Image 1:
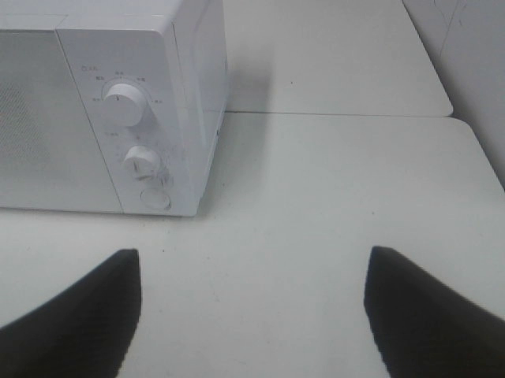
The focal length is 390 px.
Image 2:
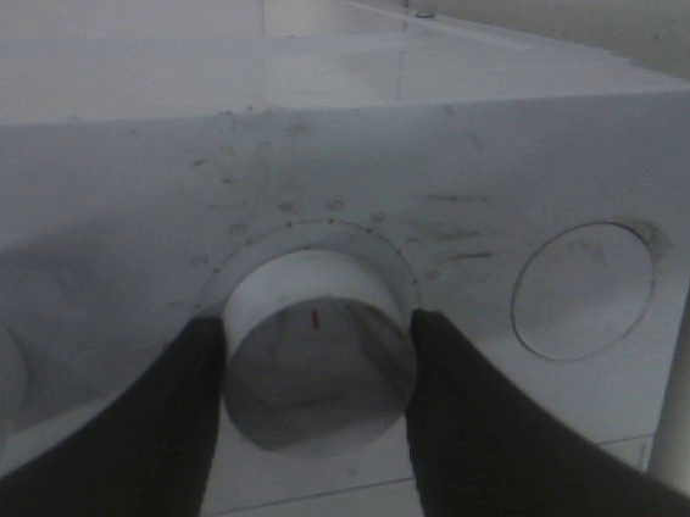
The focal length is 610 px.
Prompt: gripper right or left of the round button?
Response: left

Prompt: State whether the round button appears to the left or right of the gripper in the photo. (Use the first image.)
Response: left

